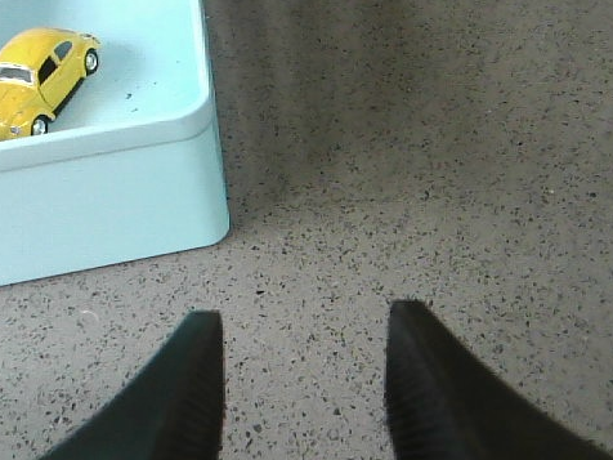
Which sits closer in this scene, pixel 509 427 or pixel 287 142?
pixel 509 427

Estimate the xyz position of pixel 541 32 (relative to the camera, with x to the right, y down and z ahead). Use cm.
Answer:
(16.6, -13.9, 43.6)

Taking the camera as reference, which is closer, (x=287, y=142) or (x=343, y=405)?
(x=343, y=405)

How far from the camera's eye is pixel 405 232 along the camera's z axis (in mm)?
341

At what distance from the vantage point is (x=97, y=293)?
0.33 meters

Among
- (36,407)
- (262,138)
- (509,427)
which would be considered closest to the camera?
(509,427)

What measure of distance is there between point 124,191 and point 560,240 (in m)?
0.22

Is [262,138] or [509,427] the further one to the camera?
[262,138]

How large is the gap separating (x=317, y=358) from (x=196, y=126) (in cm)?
12.1

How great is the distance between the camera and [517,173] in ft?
1.18

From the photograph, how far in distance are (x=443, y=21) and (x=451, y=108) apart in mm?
95

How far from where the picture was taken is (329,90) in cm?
41.9

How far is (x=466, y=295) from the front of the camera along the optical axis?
1.030 feet

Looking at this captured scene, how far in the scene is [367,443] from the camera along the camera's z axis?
0.902 feet

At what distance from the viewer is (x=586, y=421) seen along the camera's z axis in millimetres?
272

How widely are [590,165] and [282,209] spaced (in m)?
0.18

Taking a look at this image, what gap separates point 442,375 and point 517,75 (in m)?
0.36

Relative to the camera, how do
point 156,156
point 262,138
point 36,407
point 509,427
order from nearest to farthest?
point 509,427
point 156,156
point 36,407
point 262,138

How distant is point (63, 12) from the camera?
0.50 m

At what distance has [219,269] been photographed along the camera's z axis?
0.34 m

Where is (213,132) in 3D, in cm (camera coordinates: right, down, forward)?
(-4.1, -4.3, 27.7)

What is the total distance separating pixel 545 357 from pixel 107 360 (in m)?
0.20

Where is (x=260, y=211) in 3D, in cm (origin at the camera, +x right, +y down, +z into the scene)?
(-2.6, -1.0, 35.9)
